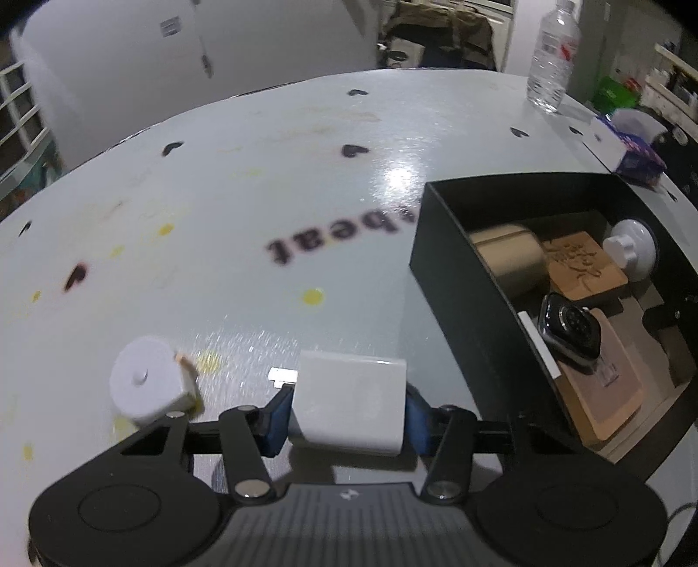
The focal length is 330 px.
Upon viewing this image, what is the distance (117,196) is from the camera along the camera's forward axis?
26.9 cm

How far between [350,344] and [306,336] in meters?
0.025

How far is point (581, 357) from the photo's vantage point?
0.476 feet

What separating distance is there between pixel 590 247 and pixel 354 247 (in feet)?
0.601

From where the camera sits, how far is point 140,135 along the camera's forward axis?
1.134ft

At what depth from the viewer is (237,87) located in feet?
2.602

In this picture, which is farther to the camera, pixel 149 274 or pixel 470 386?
pixel 149 274

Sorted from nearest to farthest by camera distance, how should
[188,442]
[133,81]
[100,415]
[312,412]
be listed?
[188,442], [312,412], [100,415], [133,81]

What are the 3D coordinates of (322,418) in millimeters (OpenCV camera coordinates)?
(-11, 41, 128)

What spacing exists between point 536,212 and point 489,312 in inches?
4.97

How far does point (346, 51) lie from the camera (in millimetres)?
824

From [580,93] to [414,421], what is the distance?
2.047 meters

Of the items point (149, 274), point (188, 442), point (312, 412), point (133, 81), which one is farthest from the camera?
point (133, 81)

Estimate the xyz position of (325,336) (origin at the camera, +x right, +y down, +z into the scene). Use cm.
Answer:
(-1.3, 1.1, 18.6)

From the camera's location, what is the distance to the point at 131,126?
0.719 meters

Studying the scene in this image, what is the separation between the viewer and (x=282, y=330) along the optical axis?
18.8cm

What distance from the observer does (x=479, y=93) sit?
0.396 metres

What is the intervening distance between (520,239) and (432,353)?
8.5 cm

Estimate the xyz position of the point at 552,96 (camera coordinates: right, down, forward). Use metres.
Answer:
(0.340, -0.369, 0.367)

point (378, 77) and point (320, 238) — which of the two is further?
point (378, 77)

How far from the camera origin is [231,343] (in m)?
0.184

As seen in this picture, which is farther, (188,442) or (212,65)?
(212,65)

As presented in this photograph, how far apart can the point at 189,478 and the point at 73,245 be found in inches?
12.55
